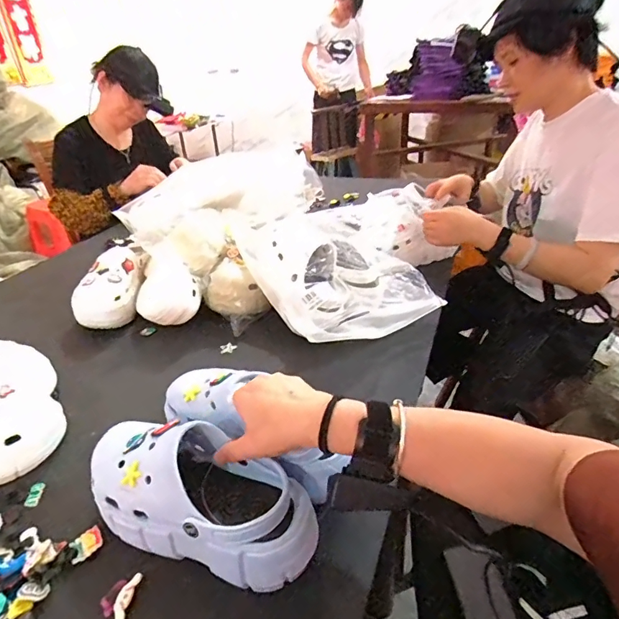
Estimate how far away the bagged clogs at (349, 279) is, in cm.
83.2
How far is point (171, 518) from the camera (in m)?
0.408
